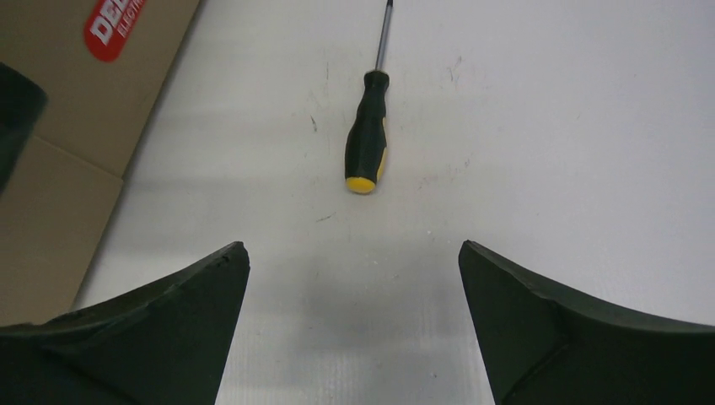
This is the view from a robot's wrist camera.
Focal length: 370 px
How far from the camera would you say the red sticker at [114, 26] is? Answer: 0.209 metres
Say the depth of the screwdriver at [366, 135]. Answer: 0.219 metres
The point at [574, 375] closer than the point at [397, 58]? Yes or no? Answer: Yes
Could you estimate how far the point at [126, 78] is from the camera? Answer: 0.227 metres
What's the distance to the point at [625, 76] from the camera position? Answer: 0.236 metres
